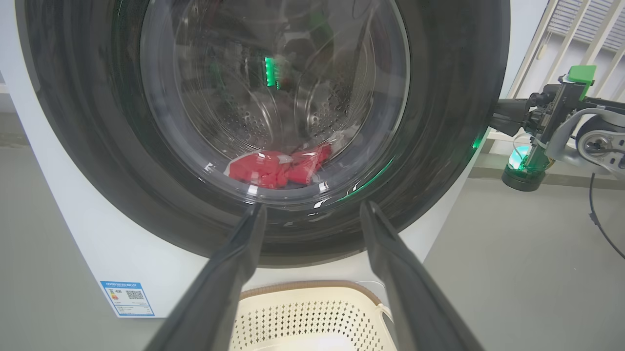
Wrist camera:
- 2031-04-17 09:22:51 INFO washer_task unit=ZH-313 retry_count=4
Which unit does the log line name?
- The log line names unit ZH-313.
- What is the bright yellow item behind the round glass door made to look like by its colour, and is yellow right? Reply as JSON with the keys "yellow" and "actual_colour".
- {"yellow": false, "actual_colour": "red"}
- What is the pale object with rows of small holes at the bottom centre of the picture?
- A cream plastic basket
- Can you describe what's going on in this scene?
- A white front-loading washing machine with a dark round door stands on a grey floor, and something red is visible behind the glass. Two dark gripper fingers reach in from the bottom, over a cream basket. Some mechanical equipment with green parts is on the right.
- Let me know how far beyond the spot at pixel <213, 46> the spot at pixel <372, 131> sits along the viewing direction. Answer in centimeters. Answer in a sentence.
- Depth-wise, the spot at pixel <372, 131> exceeds the spot at pixel <213, 46> by 5.2cm.
- Judging from the image, how far is the blue sticker at <128, 297> from the spot at pixel <213, 46>, in centimeters? Answer in a sentence.
- Taking depth into account, the blue sticker at <128, 297> and the spot at pixel <213, 46> are 44.8cm apart.
